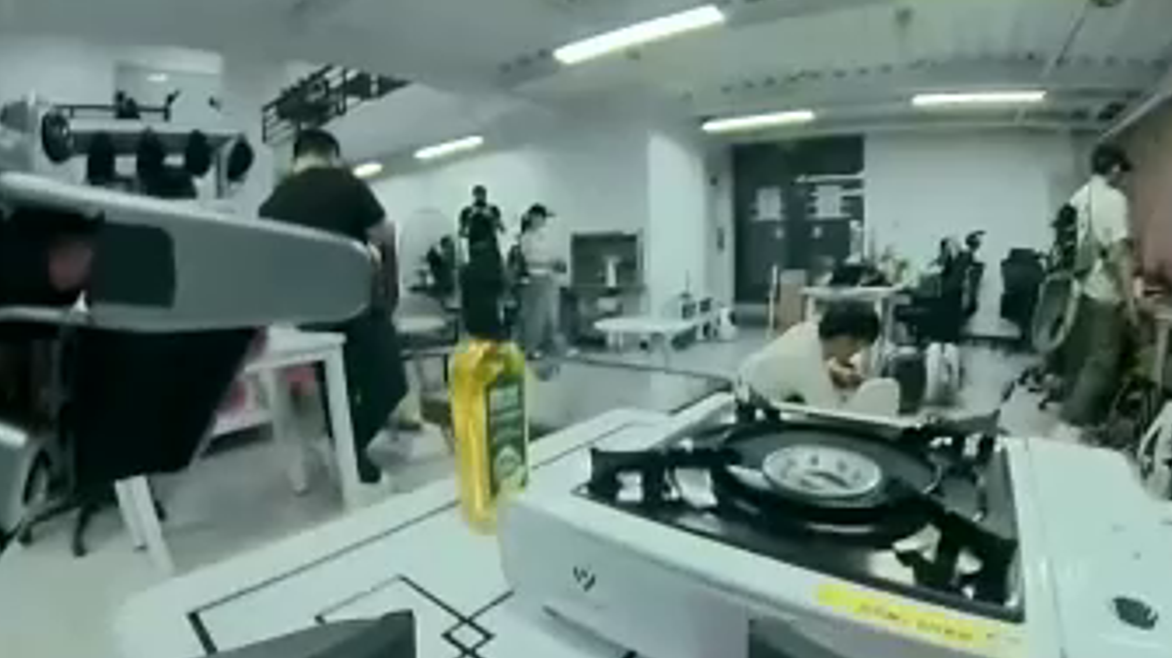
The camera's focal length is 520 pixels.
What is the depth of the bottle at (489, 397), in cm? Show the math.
Real size ≈ 21.1 cm
Edge pixels: (489, 257), (489, 530)
Size in pixels = 530 − 257 = 273 px
Distance from the camera = focal length × real size ÷ size in pixels = 520 × 21.1 ÷ 273 = 40.2 cm
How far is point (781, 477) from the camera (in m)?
0.281
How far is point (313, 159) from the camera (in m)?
1.894
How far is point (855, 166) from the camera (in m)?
4.780
